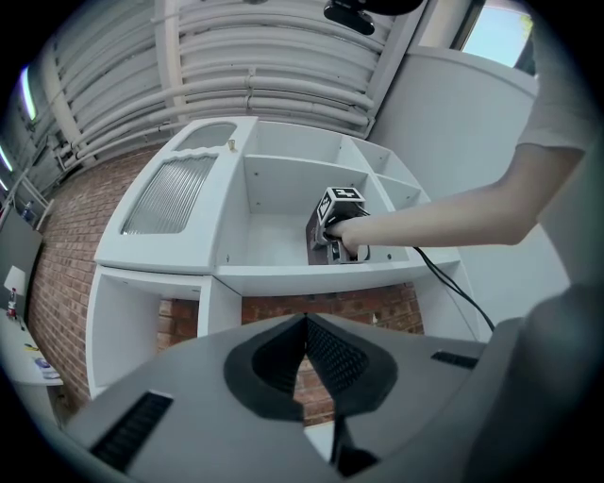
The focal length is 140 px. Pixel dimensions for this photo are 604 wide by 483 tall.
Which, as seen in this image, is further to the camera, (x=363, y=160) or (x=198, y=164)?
(x=363, y=160)

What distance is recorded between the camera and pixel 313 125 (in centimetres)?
99.9

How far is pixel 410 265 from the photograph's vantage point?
270 mm

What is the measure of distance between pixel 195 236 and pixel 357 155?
0.566m

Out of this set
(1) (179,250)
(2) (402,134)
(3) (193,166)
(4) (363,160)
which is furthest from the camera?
(2) (402,134)

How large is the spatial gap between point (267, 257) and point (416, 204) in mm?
639

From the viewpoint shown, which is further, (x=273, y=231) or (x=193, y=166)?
(x=273, y=231)

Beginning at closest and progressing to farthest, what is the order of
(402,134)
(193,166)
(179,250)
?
1. (179,250)
2. (193,166)
3. (402,134)

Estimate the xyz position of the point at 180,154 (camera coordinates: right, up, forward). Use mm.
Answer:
(-333, 241, 283)

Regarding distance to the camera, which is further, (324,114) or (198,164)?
(324,114)

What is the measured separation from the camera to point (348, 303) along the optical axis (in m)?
0.506

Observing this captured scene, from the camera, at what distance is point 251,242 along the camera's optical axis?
47.6cm

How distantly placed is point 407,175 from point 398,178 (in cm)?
5.3

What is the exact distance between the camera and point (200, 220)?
204 mm

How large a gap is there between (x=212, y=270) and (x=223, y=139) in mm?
416

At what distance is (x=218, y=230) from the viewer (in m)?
0.208

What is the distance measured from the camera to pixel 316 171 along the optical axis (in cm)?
39.9

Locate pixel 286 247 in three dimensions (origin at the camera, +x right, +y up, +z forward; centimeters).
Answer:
(-5.4, -2.1, 49.4)

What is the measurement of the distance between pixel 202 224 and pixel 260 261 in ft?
0.884

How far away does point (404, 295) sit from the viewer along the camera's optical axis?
56.3cm

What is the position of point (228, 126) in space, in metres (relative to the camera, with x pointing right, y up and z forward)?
(-0.268, 0.422, 0.405)

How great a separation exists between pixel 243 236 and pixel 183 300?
0.324m

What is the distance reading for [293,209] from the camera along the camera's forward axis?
0.538 metres
